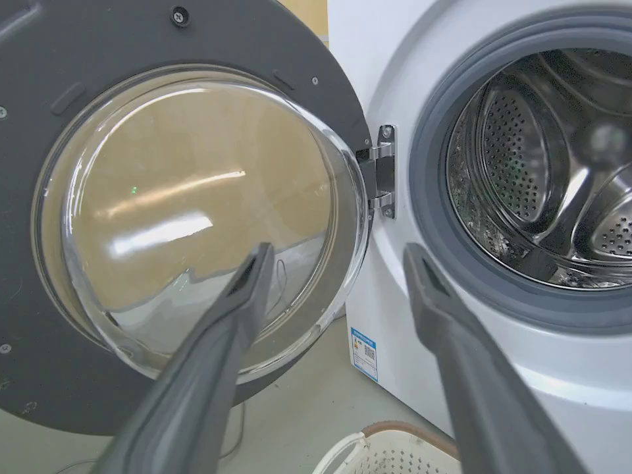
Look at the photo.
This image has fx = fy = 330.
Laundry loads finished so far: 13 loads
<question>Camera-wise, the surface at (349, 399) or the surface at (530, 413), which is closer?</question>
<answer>the surface at (530, 413)</answer>
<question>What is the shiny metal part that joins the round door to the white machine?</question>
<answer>Hinge</answer>
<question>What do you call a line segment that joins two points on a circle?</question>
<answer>A line segment joining two points on a circle is called a chord.</answer>
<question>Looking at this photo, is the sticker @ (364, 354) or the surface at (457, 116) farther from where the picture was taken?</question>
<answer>the sticker @ (364, 354)</answer>
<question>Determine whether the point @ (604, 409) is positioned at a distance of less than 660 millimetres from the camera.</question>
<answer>yep</answer>
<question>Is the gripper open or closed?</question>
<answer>It is open</answer>
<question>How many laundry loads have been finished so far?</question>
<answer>So far, 13 loads have been finished.</answer>
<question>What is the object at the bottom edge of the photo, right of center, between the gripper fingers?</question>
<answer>A white basket with holes</answer>
